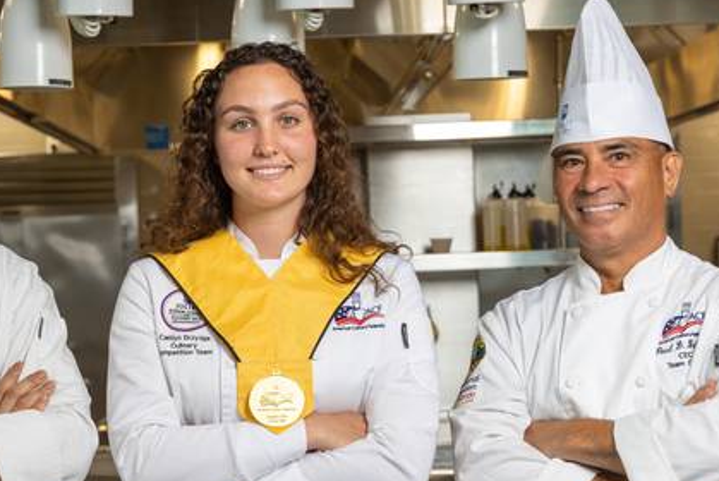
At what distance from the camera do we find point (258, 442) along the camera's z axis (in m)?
1.83

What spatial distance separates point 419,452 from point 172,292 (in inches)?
16.8

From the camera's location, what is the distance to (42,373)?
196 cm

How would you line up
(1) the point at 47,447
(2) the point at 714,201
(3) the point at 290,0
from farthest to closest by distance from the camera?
(2) the point at 714,201, (3) the point at 290,0, (1) the point at 47,447

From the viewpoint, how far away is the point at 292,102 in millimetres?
1974

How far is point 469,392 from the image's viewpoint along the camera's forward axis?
2.09 m

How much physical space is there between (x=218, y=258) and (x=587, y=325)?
55 cm

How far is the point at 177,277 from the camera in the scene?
1.99m

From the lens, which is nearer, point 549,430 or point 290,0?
point 549,430

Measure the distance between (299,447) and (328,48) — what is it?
3.52 m

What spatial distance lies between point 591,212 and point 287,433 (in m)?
0.56

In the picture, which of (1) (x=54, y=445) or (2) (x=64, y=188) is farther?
(2) (x=64, y=188)

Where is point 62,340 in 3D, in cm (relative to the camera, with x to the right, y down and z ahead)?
(-44, 15, 202)

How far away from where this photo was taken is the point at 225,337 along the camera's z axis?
6.34 feet

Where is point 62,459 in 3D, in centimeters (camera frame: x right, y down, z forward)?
(-41, 31, 189)

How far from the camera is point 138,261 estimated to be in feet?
6.75

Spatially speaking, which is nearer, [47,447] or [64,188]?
[47,447]

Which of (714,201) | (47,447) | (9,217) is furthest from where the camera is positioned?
(714,201)

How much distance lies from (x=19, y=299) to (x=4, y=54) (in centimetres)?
61

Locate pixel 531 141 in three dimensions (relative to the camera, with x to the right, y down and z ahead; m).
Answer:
(0.63, -0.36, 5.19)

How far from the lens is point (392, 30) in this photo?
4526 mm

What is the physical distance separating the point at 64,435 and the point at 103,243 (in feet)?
13.8

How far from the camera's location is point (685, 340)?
1.99 metres
